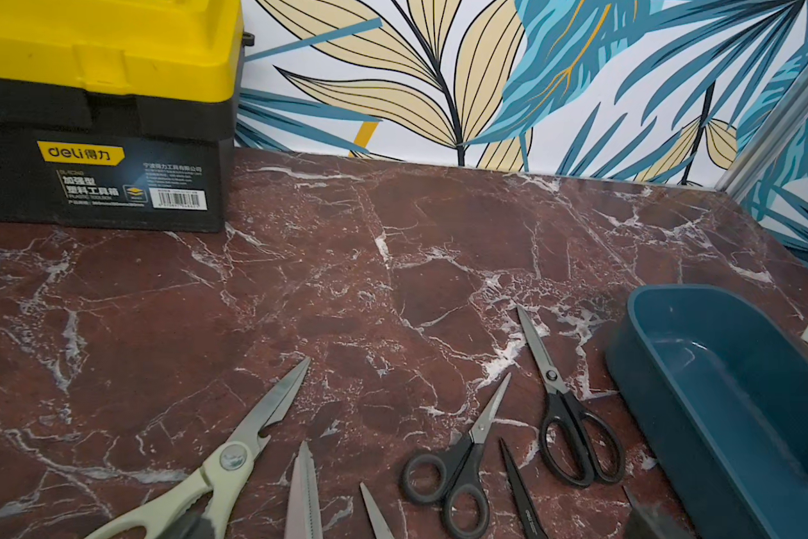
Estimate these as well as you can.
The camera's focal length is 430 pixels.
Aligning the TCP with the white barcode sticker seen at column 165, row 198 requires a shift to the left.
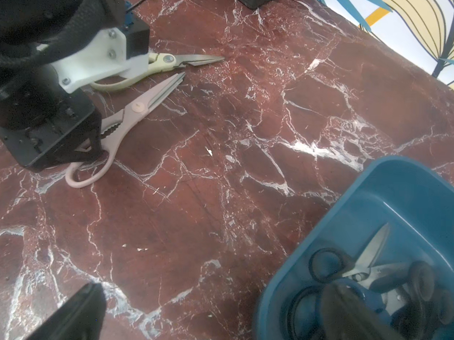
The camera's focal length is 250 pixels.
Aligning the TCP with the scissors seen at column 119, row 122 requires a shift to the left.
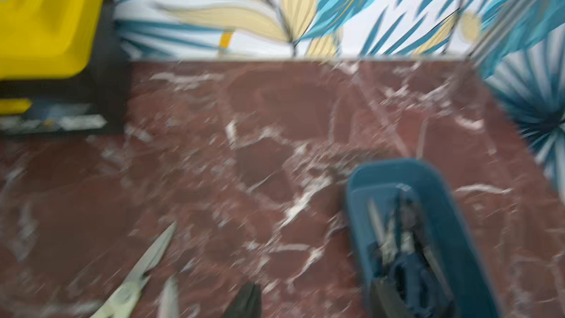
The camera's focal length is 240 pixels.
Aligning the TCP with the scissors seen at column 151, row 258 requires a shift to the left.
